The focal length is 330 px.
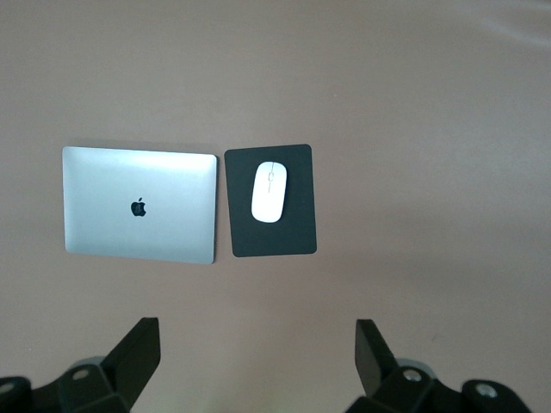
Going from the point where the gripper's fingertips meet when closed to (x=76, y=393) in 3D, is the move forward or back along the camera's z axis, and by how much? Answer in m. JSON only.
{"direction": "back", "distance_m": 0.063}

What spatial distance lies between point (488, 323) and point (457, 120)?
394 mm

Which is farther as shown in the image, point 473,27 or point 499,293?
point 499,293

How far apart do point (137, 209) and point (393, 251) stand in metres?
0.498

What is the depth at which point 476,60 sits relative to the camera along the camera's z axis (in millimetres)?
583

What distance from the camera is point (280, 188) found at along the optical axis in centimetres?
61.2

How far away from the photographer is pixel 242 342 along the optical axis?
0.676 metres

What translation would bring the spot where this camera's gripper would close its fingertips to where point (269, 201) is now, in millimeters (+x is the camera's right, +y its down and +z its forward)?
(-7, -78, 451)

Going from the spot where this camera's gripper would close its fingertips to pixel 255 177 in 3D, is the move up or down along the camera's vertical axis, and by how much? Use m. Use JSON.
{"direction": "up", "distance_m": 0.122}

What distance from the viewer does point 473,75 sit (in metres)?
0.586

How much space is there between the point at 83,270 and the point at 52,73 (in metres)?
0.387

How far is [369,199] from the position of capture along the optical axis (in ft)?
2.048

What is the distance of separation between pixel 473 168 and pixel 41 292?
88.8 cm

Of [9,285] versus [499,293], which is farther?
[9,285]

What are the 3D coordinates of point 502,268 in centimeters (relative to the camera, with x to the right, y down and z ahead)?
(42.5, 11.1, 62.6)

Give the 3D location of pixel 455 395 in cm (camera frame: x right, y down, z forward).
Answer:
(5.5, 5.8, 10.4)

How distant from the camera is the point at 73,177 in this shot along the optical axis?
64.6 cm

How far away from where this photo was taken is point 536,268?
62.3 cm

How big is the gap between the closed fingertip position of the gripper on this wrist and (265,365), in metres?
0.575

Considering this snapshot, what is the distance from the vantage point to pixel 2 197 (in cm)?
66.5

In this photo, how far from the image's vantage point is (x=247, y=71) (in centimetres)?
60.7

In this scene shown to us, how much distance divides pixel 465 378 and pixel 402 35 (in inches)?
26.21

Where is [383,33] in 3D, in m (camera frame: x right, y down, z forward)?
(0.186, -0.313, 0.586)

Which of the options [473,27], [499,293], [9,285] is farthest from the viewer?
[9,285]

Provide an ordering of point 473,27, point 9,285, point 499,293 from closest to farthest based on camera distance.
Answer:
point 473,27 < point 499,293 < point 9,285

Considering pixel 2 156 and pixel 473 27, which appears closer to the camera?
pixel 473 27

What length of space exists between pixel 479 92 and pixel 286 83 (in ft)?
1.130
